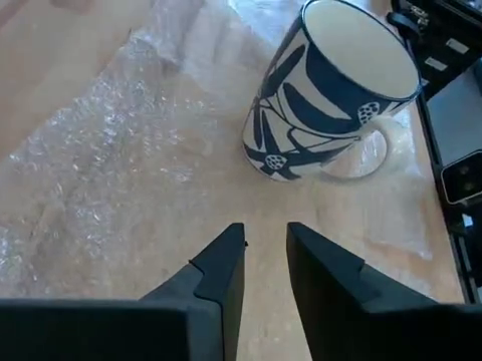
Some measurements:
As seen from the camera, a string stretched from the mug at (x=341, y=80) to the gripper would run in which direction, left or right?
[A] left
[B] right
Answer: A
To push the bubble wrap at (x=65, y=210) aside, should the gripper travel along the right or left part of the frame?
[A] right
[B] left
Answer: B
